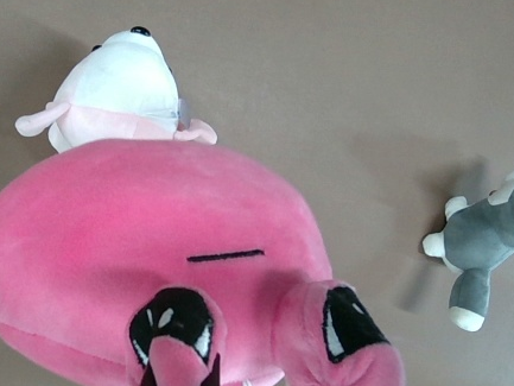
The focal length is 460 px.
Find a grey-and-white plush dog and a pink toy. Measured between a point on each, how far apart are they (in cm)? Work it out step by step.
Grey-and-white plush dog: pixel (506, 235), depth: about 66.3 cm
Pink toy: pixel (150, 253), depth: about 18.7 cm
Difference in the image plane: about 45.2 cm
Depth difference = 66.3 - 18.7 = 47.6 cm
Straight-line distance = sqrt(difference in the image plane^2 + depth difference^2) = sqrt(45.2^2 + 47.6^2) = 65.6 cm
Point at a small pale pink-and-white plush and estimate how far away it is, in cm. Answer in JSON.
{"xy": [120, 93], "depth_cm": 35.6}
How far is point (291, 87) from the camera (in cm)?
58.8
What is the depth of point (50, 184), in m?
0.197
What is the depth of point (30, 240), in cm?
18.7
